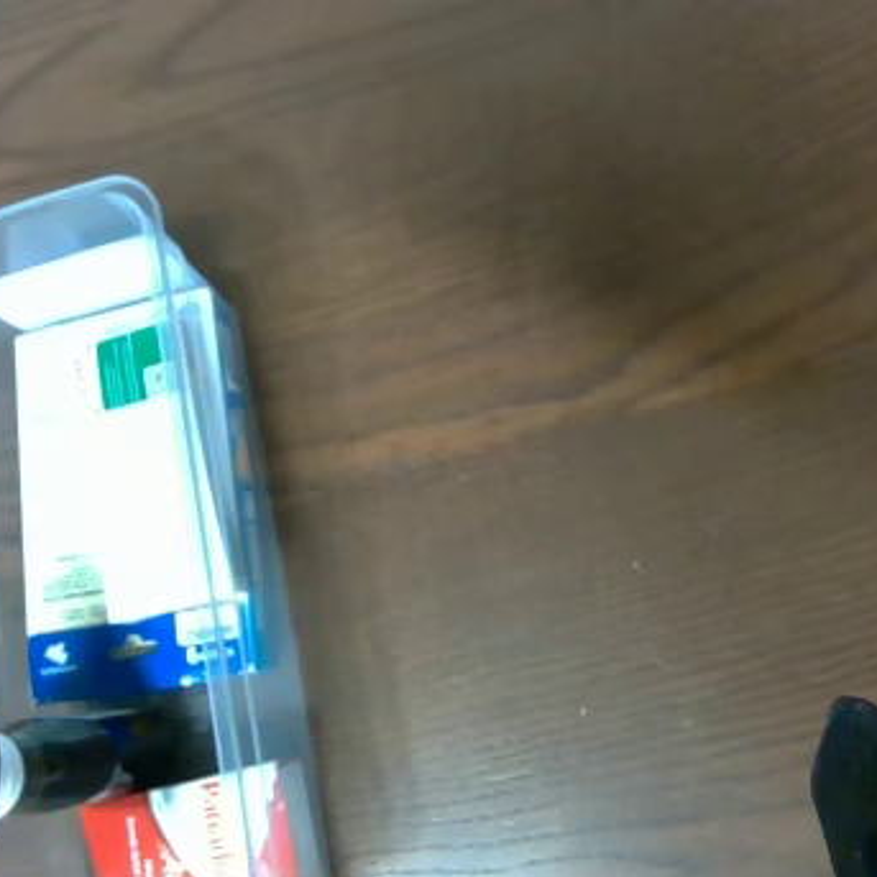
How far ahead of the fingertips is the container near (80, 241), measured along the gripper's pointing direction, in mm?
The approach depth from the fingertips to the container near (80, 241) is about 272 mm.
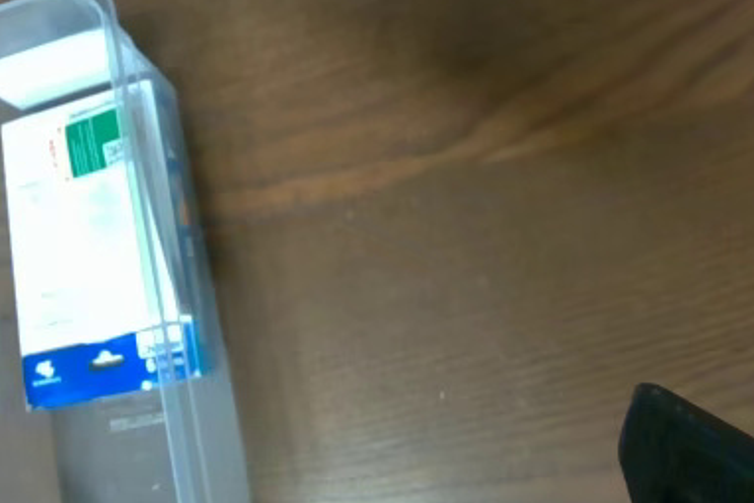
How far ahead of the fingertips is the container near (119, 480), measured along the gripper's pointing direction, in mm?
The approach depth from the fingertips to the container near (119, 480) is about 189 mm.
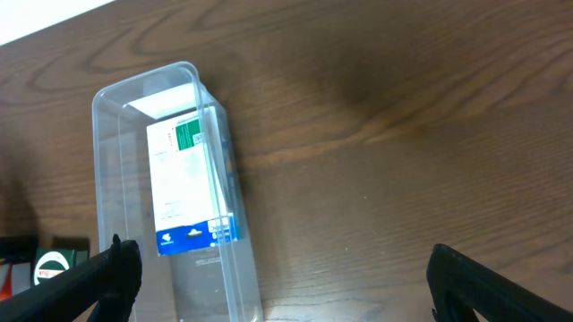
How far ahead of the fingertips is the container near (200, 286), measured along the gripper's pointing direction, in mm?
The approach depth from the fingertips to the container near (200, 286) is about 190 mm.
